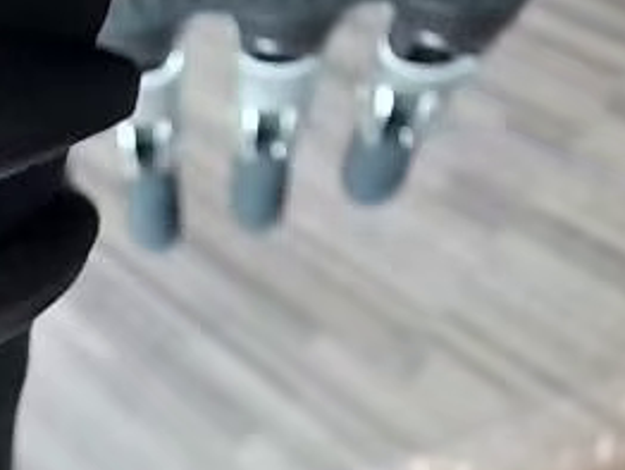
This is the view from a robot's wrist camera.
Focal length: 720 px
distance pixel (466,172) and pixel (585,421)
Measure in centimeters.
20.4
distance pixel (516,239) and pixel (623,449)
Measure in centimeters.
16.5
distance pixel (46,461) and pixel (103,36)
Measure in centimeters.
64.6
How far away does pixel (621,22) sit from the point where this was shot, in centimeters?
60.0
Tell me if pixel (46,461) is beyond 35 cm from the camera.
Yes
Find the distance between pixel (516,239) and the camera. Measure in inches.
23.2
